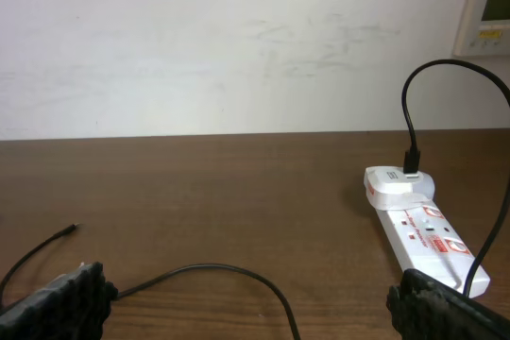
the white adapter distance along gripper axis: 17.2cm
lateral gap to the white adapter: right by 17.1cm
